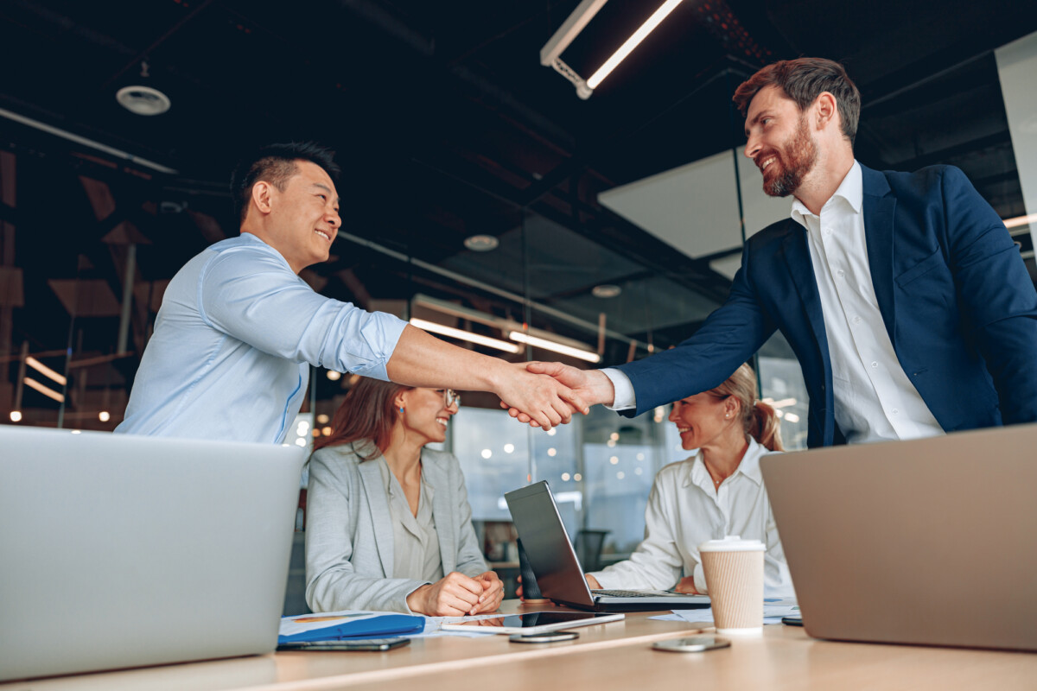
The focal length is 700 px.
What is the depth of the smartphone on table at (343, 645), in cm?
95.4
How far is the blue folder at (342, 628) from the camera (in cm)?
106.4
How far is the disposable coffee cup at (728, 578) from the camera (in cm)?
98.9
